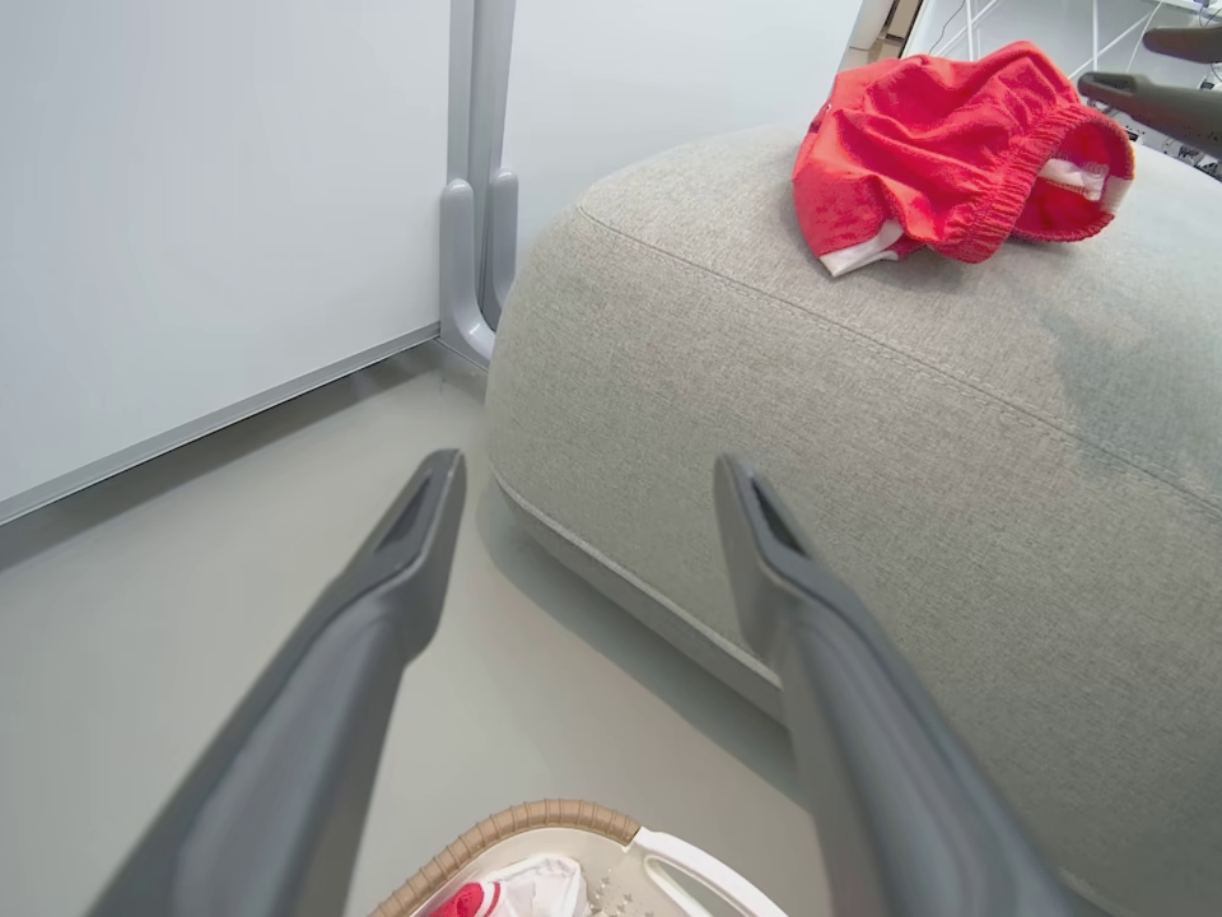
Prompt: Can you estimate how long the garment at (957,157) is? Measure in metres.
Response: Roughly 0.161 metres

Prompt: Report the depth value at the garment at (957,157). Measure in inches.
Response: Roughly 11.9 inches

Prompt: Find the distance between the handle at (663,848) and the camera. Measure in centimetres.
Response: Roughly 26.5 centimetres

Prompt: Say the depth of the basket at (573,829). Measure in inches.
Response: Roughly 10.9 inches

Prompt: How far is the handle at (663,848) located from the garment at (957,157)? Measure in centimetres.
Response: Roughly 35.5 centimetres

